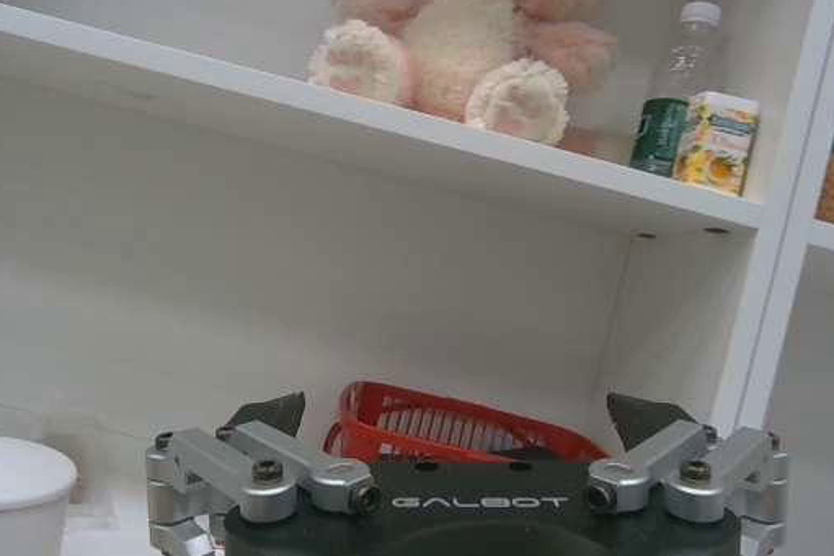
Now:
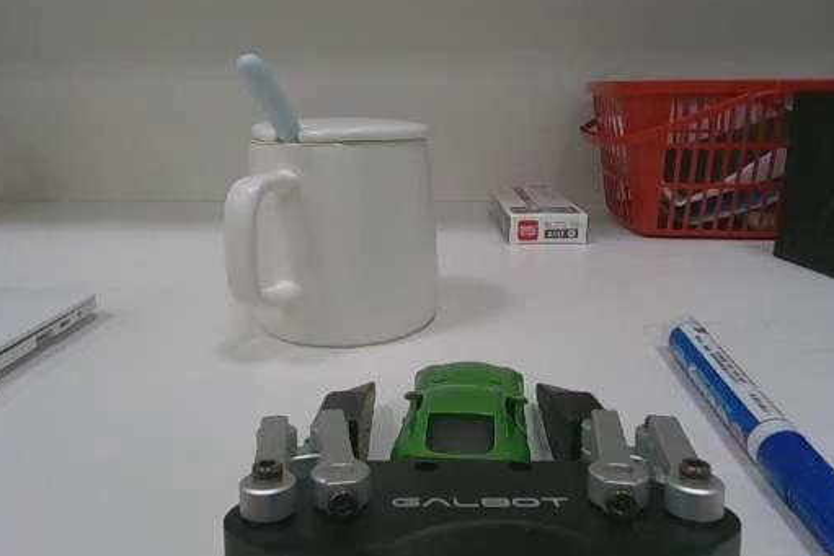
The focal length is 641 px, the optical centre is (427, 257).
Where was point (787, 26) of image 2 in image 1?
[540, 371]
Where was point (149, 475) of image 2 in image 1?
out of view
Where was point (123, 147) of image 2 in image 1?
out of view
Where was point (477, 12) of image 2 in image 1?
[277, 291]
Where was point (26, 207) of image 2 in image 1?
out of view
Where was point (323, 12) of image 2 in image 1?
[138, 254]
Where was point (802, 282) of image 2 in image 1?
out of view
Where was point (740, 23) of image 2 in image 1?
[501, 359]
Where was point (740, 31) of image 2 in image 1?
[500, 365]
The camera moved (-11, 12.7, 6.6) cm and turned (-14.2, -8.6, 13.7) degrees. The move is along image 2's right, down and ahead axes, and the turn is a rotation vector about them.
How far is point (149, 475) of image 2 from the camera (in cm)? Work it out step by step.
Match in image 1: out of view, so can't triangulate
Depth ~ 19.1 cm
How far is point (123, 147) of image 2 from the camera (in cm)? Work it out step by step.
Match in image 1: out of view, so can't triangulate
Depth ~ 65.8 cm
